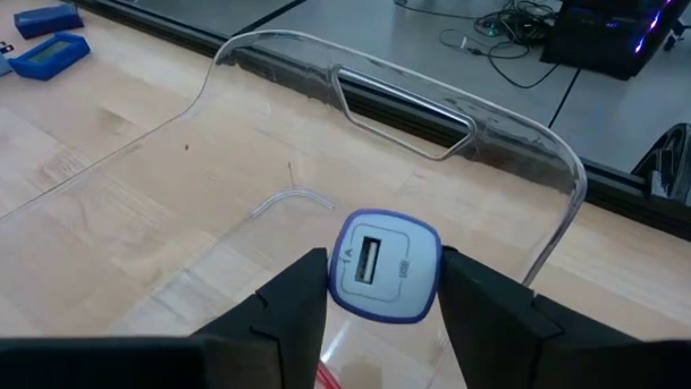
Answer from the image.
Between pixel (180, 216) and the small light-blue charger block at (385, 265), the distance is 188mm.
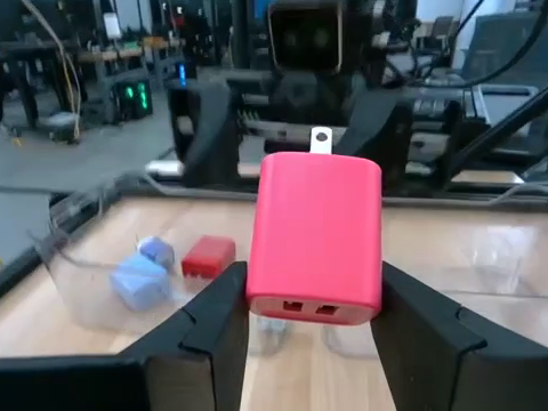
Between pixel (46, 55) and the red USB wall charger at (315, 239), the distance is 4968mm.
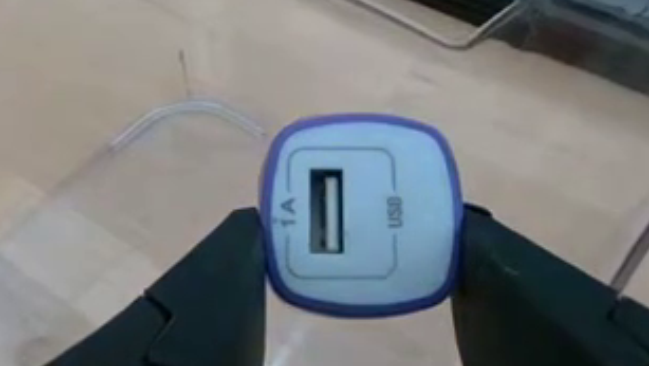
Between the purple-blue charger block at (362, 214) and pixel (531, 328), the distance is 30mm.
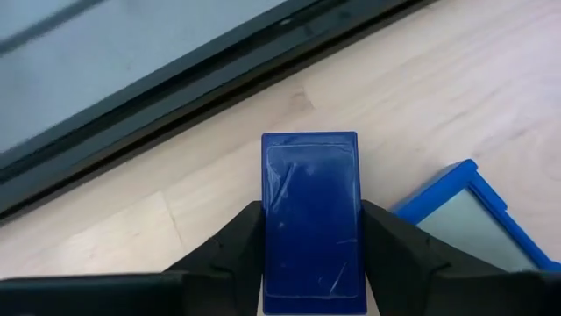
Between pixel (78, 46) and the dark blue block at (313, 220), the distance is 124mm.
